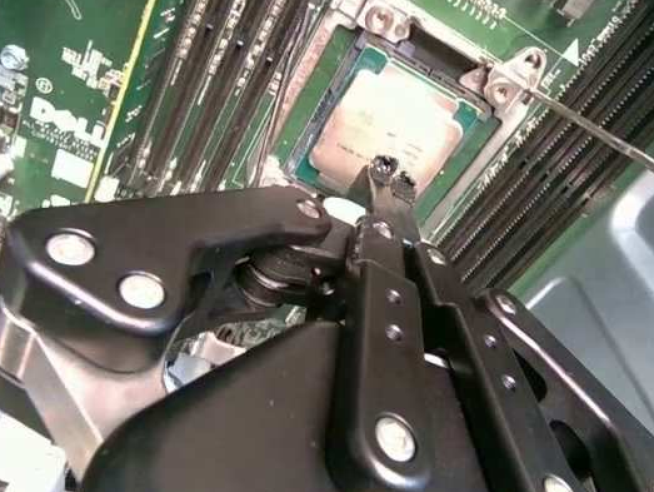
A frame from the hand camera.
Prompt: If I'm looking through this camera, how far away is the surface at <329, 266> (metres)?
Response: 0.113 metres

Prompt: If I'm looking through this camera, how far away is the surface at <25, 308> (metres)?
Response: 0.068 metres

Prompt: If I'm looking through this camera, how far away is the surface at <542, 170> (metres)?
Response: 0.174 metres

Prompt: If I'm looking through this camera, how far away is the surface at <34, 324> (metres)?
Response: 0.069 metres

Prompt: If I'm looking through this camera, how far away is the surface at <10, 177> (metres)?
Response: 0.190 metres

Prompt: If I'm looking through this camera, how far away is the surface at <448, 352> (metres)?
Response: 0.098 metres

